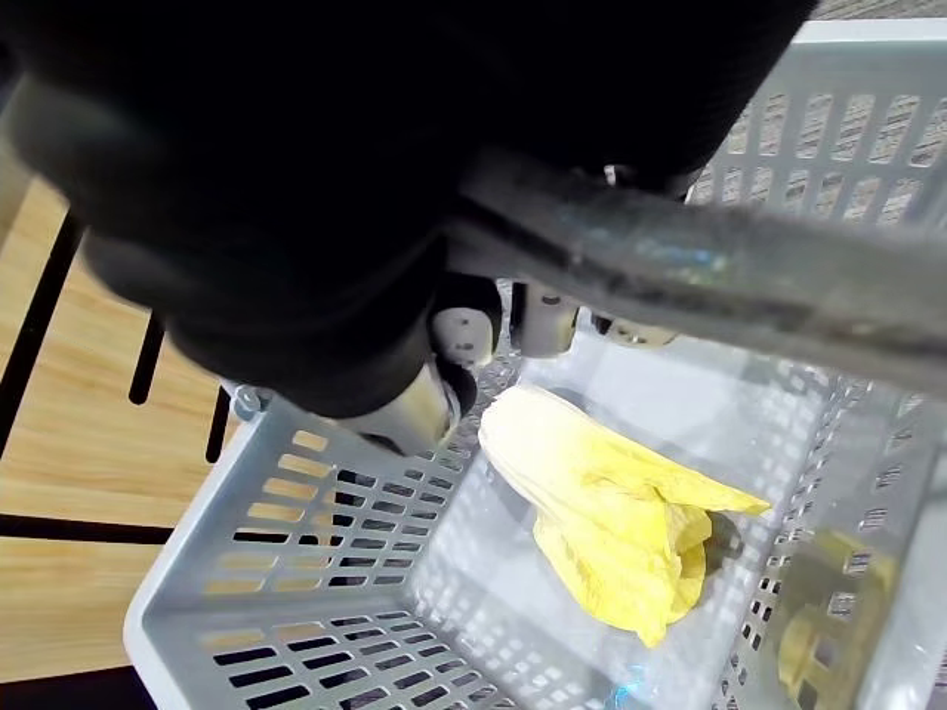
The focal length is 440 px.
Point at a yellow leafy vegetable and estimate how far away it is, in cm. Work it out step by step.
Location: (597, 491)
Endpoints: (564, 583), (635, 442)
Size in the image = √((635 - 564)² + (583 - 442)²) = 158 px
Actual size ≈ 10.2 cm
Distance = focal length × actual size / size in the image = 440 × 10.2 / 158 = 28.4 cm
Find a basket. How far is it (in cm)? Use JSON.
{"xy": [333, 573], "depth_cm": 29.2}
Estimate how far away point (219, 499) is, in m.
0.22
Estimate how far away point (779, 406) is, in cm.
28.7
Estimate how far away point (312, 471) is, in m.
0.25
